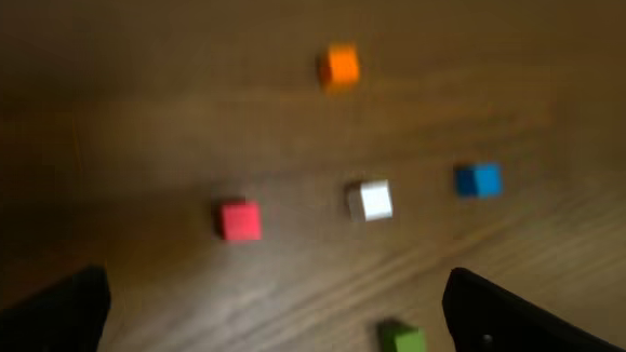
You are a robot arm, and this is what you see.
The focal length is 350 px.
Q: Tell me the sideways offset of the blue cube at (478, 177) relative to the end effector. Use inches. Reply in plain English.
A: Seen from the wrist camera, the blue cube at (478, 177) is offset from the fingertips by 6.9 inches right.
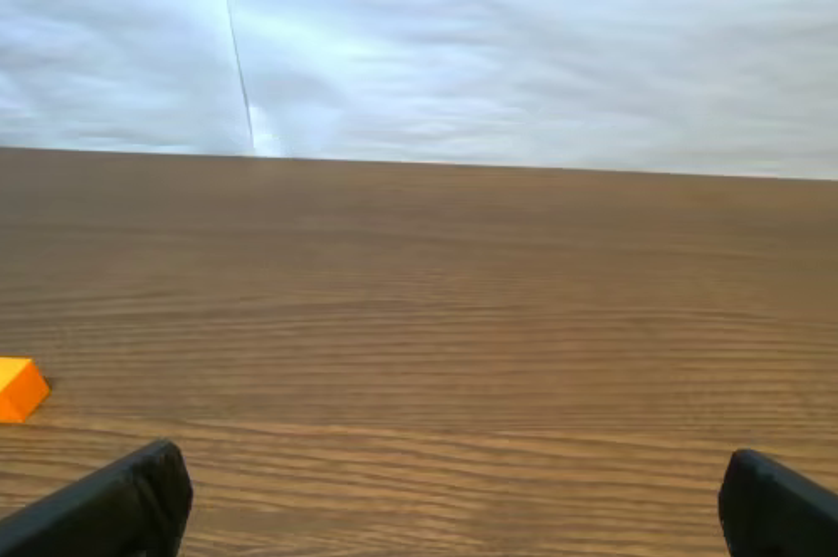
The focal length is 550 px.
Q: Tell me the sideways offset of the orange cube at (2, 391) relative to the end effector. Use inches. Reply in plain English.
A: Seen from the wrist camera, the orange cube at (2, 391) is offset from the fingertips by 9.9 inches left.
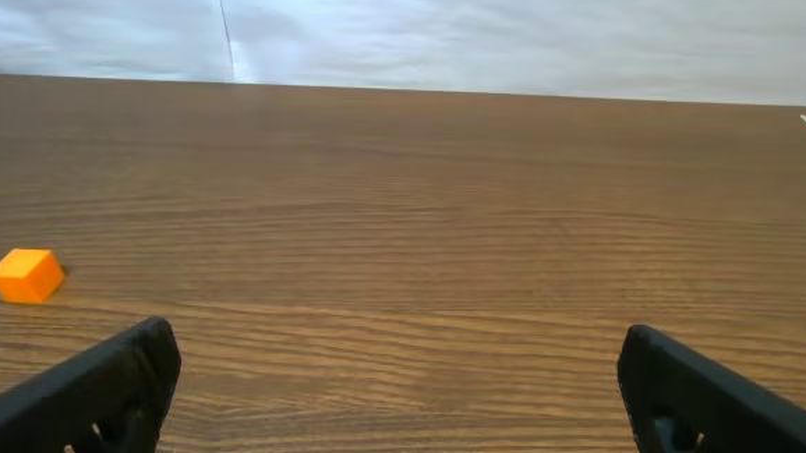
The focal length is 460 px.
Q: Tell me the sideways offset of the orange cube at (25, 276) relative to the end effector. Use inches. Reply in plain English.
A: Seen from the wrist camera, the orange cube at (25, 276) is offset from the fingertips by 9.8 inches left.
